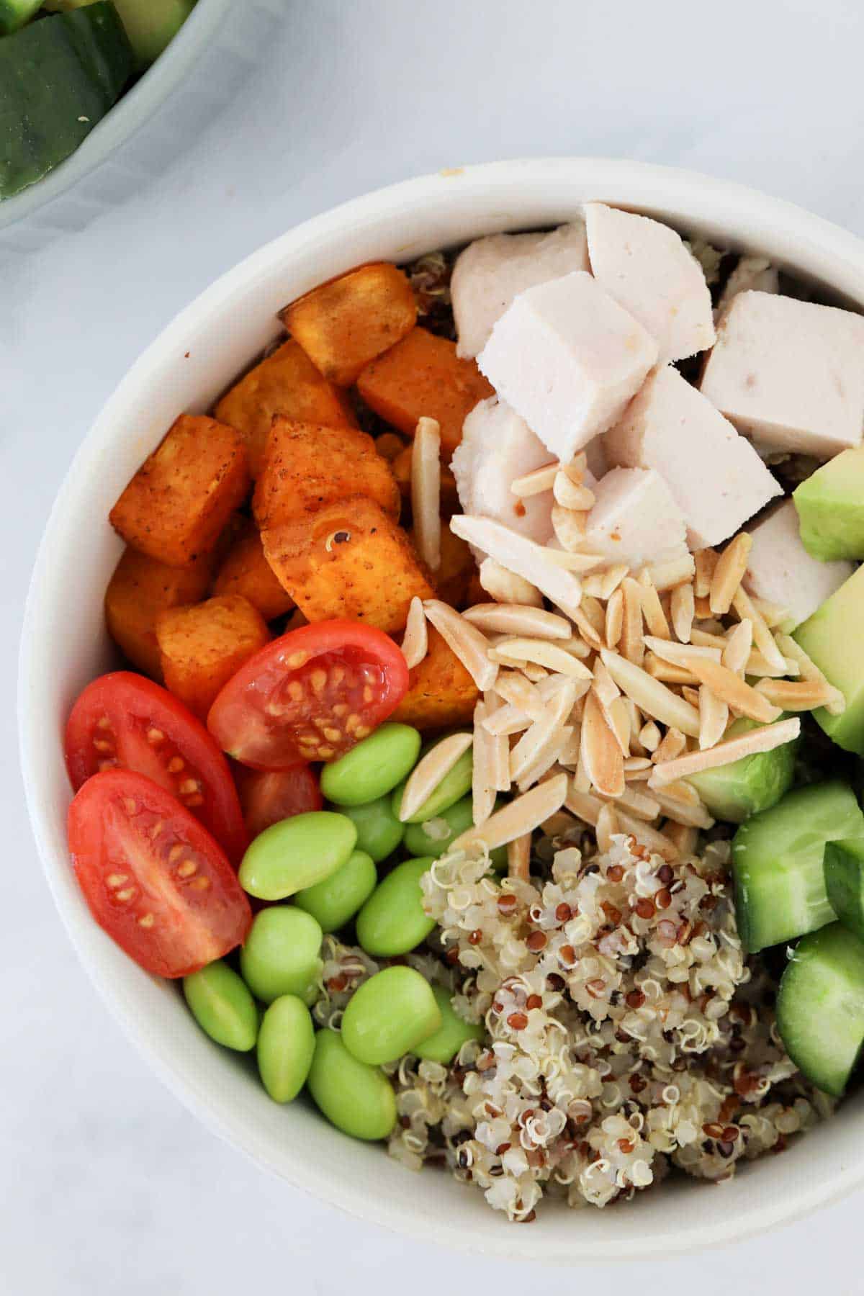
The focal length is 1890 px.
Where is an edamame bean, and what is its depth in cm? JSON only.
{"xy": [297, 855], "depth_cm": 24.7}
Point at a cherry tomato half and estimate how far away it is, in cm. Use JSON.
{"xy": [153, 874], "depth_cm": 24.3}
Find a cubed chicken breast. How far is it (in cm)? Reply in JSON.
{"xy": [567, 361], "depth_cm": 24.4}
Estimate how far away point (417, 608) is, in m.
0.25
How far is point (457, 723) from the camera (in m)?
0.27
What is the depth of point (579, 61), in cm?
29.2
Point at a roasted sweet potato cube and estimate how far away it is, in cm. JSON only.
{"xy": [348, 564], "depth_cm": 24.9}
